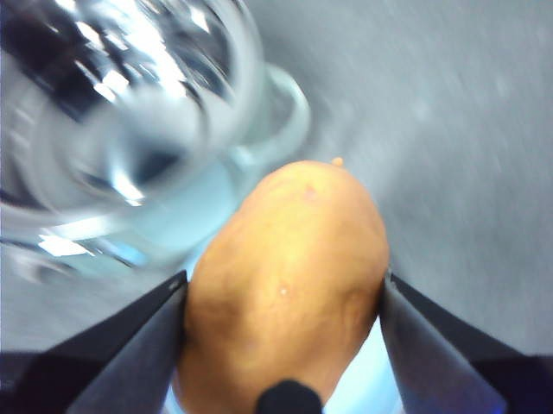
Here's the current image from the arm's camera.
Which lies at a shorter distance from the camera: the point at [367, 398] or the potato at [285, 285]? The potato at [285, 285]
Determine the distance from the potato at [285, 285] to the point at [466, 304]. 30.1 cm
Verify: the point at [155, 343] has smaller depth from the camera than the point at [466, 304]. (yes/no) Yes
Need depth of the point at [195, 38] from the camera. 31.9 cm
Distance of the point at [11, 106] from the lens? 31.9 cm
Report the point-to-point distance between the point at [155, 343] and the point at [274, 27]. 40.9 cm
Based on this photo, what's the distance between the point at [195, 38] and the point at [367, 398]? 32.3 cm
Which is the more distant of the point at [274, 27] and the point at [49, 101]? The point at [274, 27]
